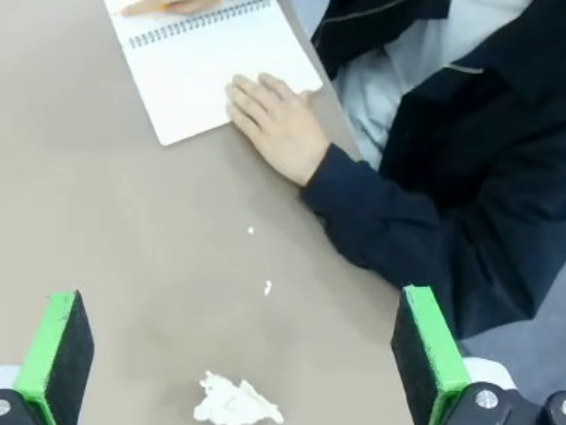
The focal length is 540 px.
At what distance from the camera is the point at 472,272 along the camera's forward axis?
0.553 metres

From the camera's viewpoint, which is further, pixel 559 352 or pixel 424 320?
pixel 559 352

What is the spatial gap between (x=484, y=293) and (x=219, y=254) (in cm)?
28.6

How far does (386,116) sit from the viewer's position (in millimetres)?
824

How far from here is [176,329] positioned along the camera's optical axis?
22.08 inches

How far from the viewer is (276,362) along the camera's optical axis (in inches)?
22.47

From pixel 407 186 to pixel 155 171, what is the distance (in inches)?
14.34

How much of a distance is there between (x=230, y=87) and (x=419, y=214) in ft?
0.834

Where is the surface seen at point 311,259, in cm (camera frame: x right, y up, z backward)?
(3.1, -5.2, -60.7)

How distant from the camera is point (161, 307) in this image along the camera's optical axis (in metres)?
0.563

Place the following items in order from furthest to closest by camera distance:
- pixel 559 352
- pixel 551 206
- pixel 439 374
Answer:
pixel 559 352
pixel 551 206
pixel 439 374

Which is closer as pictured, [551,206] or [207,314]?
[551,206]

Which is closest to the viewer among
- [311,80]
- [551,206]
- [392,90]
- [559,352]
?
[551,206]

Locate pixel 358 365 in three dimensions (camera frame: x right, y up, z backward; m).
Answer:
(0.082, -0.169, -0.585)

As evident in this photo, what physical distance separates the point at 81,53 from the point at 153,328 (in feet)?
1.105

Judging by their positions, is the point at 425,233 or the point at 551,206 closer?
the point at 551,206

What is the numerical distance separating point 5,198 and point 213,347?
28.3cm

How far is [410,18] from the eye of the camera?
668mm

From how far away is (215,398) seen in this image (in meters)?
0.548

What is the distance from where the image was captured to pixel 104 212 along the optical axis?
577 mm

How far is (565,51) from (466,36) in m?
0.150

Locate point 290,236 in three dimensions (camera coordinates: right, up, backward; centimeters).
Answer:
(0.8, -2.7, -60.8)

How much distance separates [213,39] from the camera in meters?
0.649
